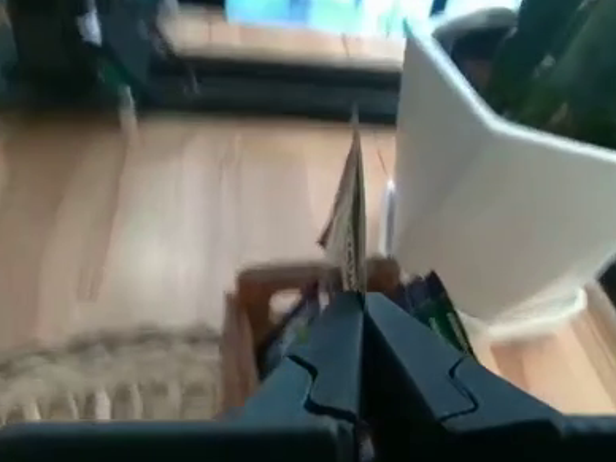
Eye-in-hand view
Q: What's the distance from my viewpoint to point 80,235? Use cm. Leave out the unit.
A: 29.0
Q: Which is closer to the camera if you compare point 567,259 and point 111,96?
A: point 567,259
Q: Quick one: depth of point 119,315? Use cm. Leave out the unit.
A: 25.5
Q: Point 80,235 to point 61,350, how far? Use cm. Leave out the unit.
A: 7.7
